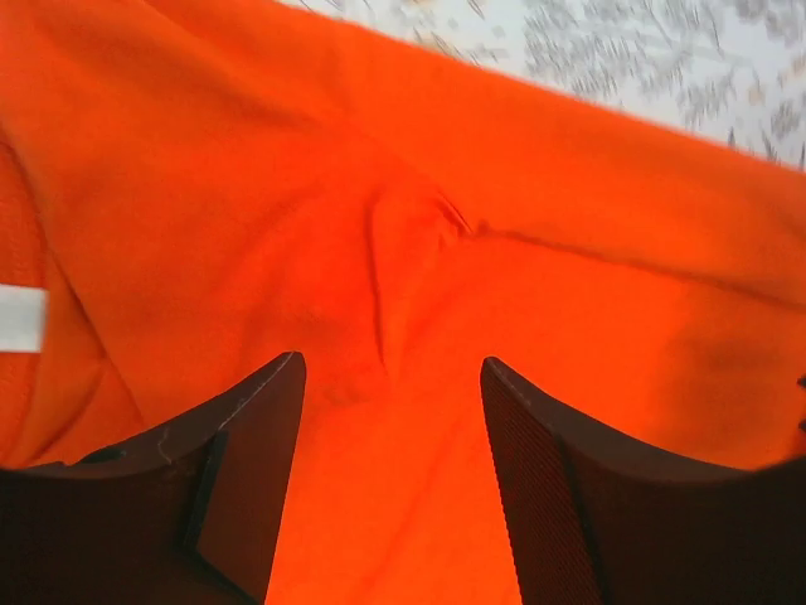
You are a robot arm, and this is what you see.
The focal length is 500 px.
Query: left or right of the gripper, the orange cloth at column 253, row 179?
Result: Hmm, left.
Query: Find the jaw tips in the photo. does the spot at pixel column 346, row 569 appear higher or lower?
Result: The spot at pixel column 346, row 569 is lower in the photo.
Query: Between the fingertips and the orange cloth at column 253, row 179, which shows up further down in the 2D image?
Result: In the 2D image, the fingertips appear further down.
